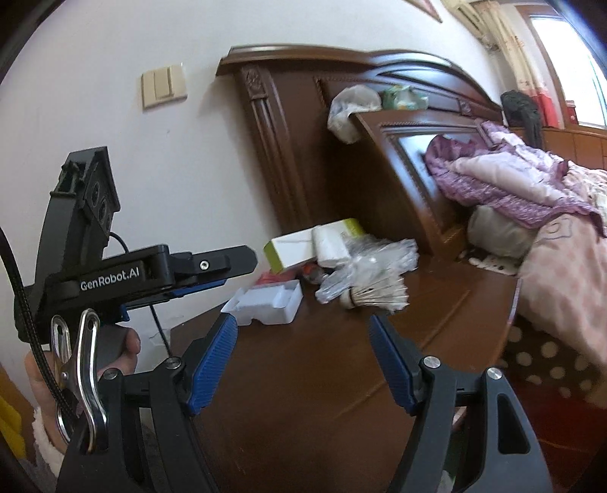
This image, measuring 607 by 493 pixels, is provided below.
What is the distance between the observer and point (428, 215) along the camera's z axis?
38.6 cm

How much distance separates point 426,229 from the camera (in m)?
0.378

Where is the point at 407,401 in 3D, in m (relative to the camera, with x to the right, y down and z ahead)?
(0.036, 0.051, 0.063)

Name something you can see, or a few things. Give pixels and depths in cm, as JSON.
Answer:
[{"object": "bag", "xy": [352, 110], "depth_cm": 42.0}, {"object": "white moulded packaging tray", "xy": [269, 302], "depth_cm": 32.4}, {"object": "green-and-white box", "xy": [300, 247], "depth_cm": 38.8}, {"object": "shuttlecock", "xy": [379, 295], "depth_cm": 26.0}, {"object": "carved wooden headboard", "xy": [398, 151], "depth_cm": 39.9}, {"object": "switch", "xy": [164, 85], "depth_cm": 28.9}]

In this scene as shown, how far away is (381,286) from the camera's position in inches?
10.19

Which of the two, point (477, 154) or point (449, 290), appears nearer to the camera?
point (449, 290)

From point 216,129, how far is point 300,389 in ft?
1.420

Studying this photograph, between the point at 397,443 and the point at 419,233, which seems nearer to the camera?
the point at 397,443

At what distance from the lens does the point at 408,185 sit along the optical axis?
384mm

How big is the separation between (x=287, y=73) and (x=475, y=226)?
50.2 centimetres

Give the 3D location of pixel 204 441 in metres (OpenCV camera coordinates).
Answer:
(-0.098, 0.186, 0.161)

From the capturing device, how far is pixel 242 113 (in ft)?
1.260

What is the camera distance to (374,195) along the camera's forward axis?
1.446 feet

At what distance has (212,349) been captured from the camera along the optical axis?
8.6cm

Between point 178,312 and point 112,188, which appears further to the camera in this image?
point 178,312

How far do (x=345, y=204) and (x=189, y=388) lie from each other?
48.7 centimetres

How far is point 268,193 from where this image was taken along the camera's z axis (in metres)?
0.446

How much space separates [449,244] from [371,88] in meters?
0.431
